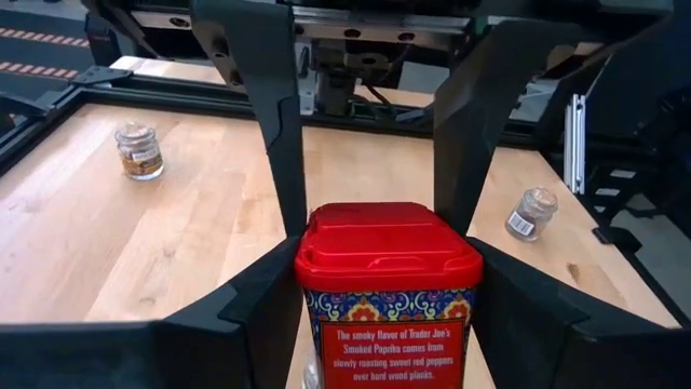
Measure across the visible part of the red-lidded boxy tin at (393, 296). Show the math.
Actual size ≈ 3.9 cm
Edge pixels: (306, 296), (473, 296)
Size in the image = 473 − 306 = 167 px
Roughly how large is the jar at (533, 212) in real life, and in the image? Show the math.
Actual size ≈ 6.5 cm
Edge pixels: (517, 237), (548, 190)
Size in the image = √((548 − 517)² + (237 − 190)²) = 56 px
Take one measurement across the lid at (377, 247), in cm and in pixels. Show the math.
Actual size ≈ 4.3 cm
Edge pixels: (300, 247), (472, 247)
Size in the image = 472 − 300 = 172 px
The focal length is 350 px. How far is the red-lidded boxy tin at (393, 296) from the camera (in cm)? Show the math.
Distance from the camera = focal length × actual size ÷ size in the image = 350 × 3.9 ÷ 167 = 8.2 cm
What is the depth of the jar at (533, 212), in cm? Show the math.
Distance from the camera = focal length × actual size ÷ size in the image = 350 × 6.5 ÷ 56 = 40.6 cm
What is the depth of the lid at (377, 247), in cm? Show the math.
Distance from the camera = focal length × actual size ÷ size in the image = 350 × 4.3 ÷ 172 = 8.8 cm
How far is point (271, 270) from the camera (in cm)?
8.1
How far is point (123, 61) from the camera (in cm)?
62.1
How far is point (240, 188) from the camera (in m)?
0.415
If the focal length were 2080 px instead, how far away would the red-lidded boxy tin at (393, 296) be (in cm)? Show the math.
Distance from the camera = focal length × actual size ÷ size in the image = 2080 × 3.9 ÷ 167 = 48.6 cm
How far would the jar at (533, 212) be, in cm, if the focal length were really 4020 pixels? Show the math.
Distance from the camera = focal length × actual size ÷ size in the image = 4020 × 6.5 ÷ 56 = 466.6 cm
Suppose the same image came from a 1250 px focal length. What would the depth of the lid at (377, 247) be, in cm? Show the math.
Distance from the camera = focal length × actual size ÷ size in the image = 1250 × 4.3 ÷ 172 = 31.2 cm
